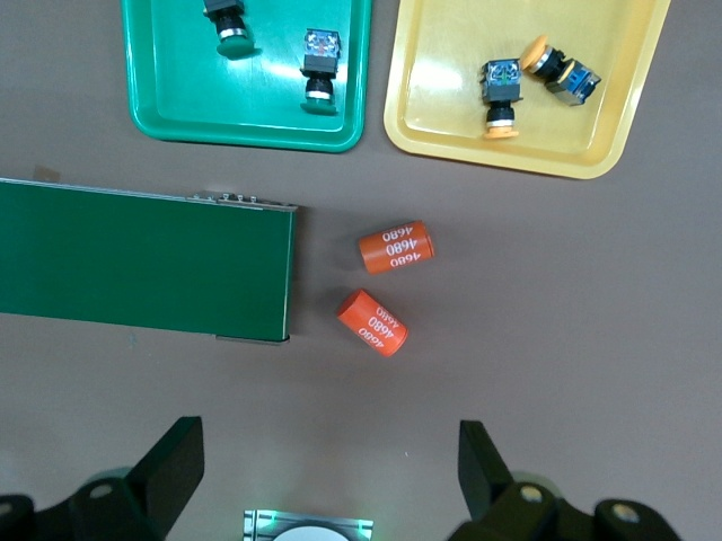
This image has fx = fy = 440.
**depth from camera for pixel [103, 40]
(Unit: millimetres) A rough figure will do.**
468

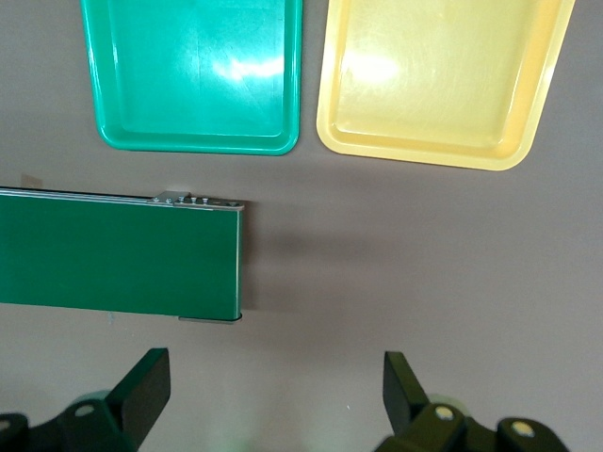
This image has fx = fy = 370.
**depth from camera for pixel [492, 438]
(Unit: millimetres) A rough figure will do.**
100

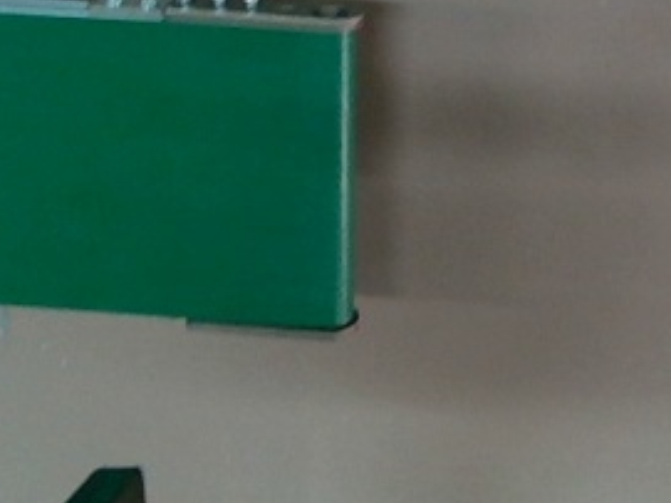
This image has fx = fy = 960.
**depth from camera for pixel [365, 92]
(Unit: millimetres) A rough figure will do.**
487

